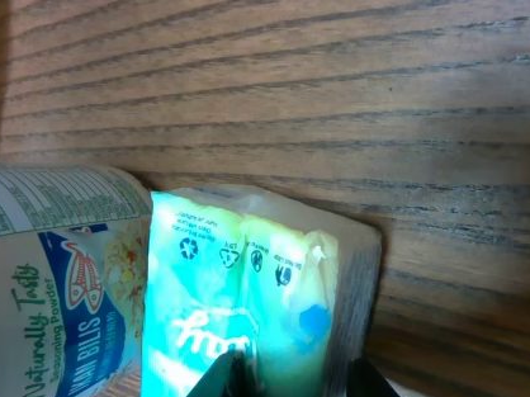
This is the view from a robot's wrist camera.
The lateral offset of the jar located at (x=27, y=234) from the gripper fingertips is 2.2 inches left.
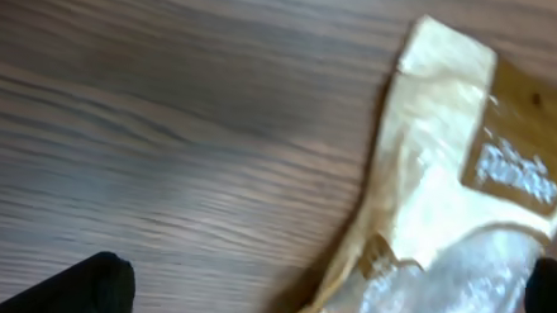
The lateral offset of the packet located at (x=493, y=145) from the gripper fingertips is 3.2 inches right.
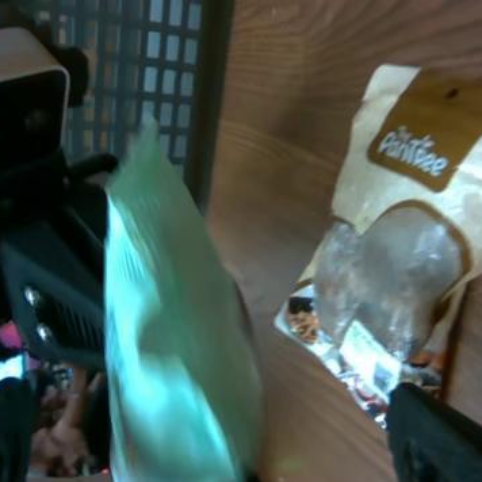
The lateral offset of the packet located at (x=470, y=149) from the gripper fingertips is 5.2 inches right.
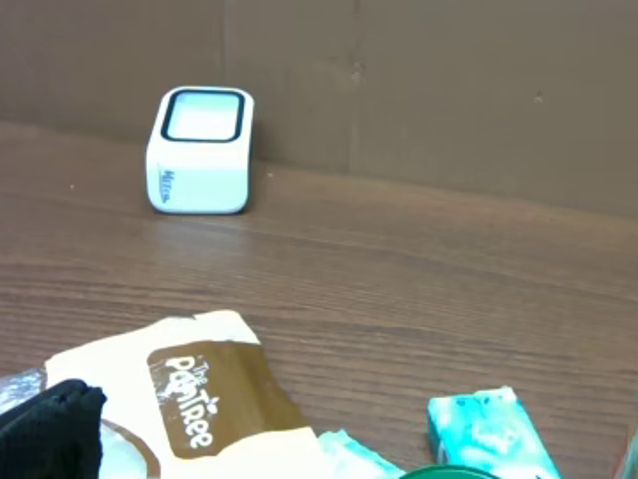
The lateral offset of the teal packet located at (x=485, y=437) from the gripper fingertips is 1.6 inches right.
